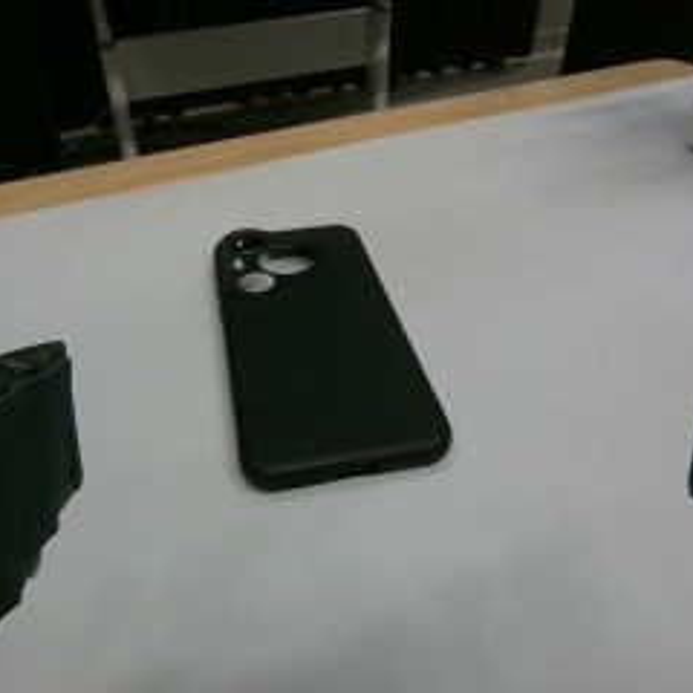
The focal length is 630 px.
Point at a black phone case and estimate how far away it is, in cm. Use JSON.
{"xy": [336, 408], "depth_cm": 23.6}
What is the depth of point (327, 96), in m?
2.275
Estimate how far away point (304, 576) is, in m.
0.195
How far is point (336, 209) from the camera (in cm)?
37.4
